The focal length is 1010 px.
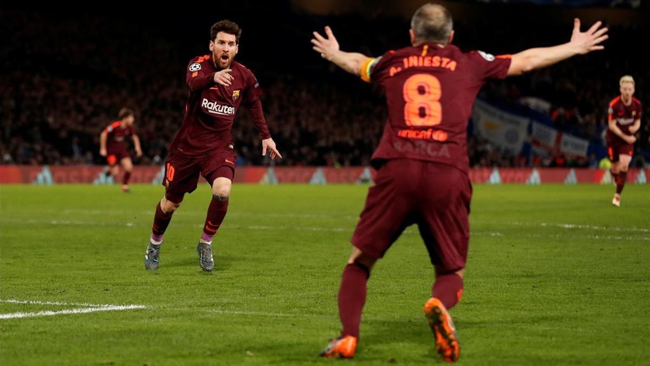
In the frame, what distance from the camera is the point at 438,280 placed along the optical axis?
588cm

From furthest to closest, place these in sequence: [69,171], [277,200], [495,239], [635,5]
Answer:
[635,5], [69,171], [277,200], [495,239]

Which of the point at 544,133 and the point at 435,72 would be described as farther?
the point at 544,133

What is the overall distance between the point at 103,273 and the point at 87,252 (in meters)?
2.37

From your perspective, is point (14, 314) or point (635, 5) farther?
point (635, 5)

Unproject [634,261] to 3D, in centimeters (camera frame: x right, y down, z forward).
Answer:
(330, 83, 1074)

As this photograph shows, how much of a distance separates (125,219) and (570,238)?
326 inches

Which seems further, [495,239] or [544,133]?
[544,133]

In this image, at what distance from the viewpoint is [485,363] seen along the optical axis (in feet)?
17.8

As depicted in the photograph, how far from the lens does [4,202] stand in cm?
2370

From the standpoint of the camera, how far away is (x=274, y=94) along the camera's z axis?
157 ft

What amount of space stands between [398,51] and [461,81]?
0.42 m

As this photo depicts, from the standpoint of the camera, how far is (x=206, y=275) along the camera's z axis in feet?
31.8

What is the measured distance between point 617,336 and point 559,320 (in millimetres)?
684

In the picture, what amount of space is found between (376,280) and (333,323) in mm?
2531

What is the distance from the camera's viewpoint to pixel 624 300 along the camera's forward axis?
7820mm

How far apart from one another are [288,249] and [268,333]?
619cm

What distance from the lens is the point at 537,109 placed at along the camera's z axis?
4438 centimetres

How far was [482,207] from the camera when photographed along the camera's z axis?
21.6 m

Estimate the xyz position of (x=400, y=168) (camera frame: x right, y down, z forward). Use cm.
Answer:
(42, -8, 562)

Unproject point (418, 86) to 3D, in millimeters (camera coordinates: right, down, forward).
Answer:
(531, -545, 5684)

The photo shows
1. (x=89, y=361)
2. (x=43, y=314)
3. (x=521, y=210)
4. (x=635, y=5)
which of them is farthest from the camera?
(x=635, y=5)

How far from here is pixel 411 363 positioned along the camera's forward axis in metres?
5.47
